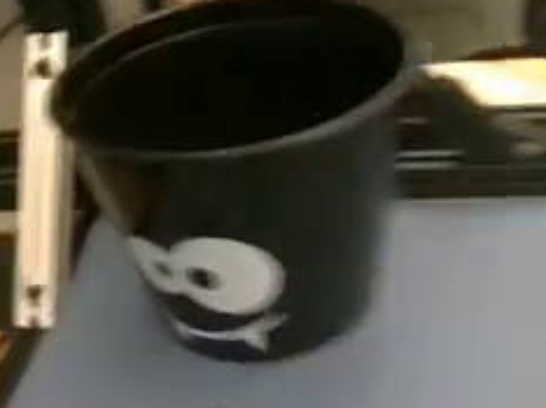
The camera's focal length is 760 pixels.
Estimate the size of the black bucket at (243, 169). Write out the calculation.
Actual size ≈ 16.8 cm
Edge pixels: (197, 3), (337, 331)
Size in pixels = sqrt((337 - 197)^2 + (331 - 3)^2) = 357 px
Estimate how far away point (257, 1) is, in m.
0.346
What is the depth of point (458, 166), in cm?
41.3
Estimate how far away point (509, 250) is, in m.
0.370
